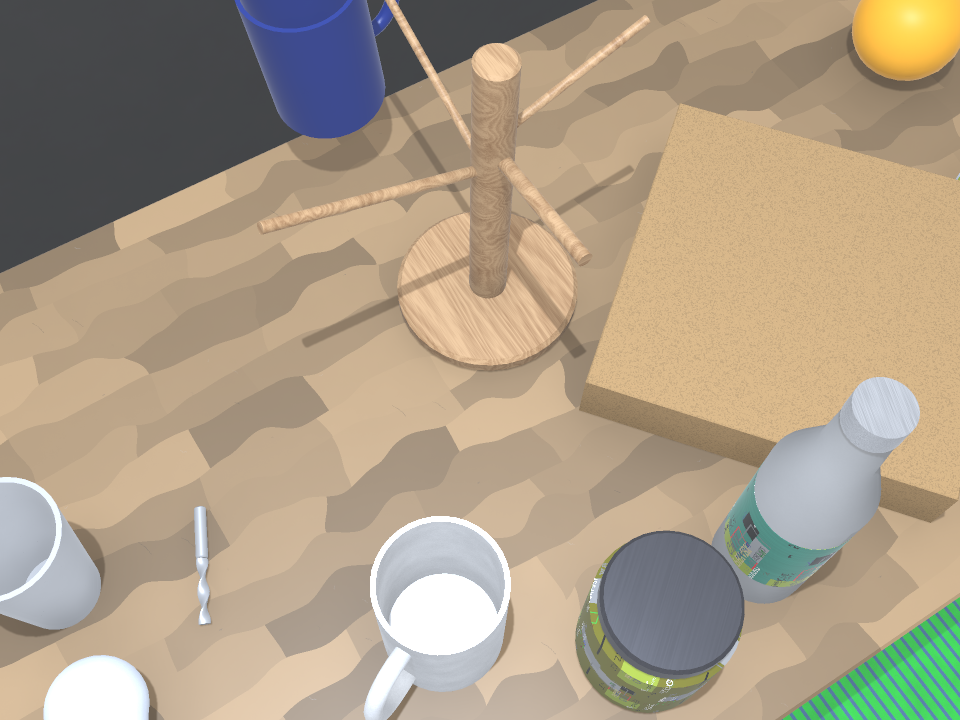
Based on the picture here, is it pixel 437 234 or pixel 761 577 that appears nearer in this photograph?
pixel 761 577

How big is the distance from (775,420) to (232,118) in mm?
613

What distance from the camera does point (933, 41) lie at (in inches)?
31.59

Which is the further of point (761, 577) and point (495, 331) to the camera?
point (495, 331)

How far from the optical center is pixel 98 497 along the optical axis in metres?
0.70

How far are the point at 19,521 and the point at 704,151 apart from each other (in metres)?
0.51

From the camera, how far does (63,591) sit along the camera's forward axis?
604 millimetres

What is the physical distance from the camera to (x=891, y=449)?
486mm

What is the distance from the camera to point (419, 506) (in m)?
0.70

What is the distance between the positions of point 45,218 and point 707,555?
717 mm

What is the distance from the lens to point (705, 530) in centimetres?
69.2

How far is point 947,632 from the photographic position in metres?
1.50

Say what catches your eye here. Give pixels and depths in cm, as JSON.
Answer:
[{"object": "box", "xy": [787, 301], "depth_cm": 71.6}, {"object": "mug", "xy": [436, 608], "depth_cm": 66.3}]

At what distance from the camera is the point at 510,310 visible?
0.75 m

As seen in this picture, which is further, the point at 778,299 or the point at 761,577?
the point at 778,299

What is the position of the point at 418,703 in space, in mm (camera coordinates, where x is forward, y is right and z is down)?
(641, -37, 204)

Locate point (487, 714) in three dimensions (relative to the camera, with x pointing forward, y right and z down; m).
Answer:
(0.639, 0.004, 0.210)

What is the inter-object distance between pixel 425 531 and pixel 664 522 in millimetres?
180
